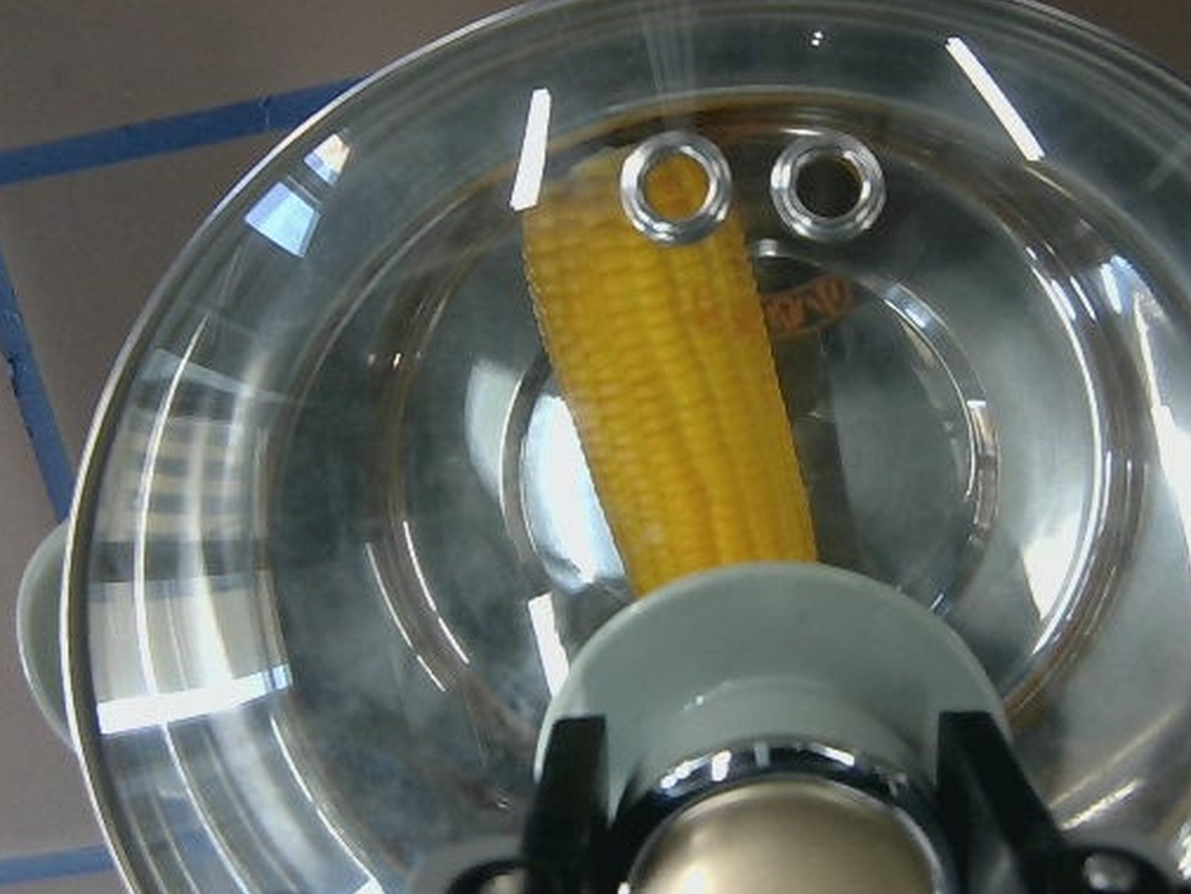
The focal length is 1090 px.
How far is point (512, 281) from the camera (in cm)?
25.6
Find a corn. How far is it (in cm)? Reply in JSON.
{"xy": [654, 336], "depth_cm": 23.2}
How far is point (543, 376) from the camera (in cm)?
28.2
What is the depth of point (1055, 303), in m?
0.264
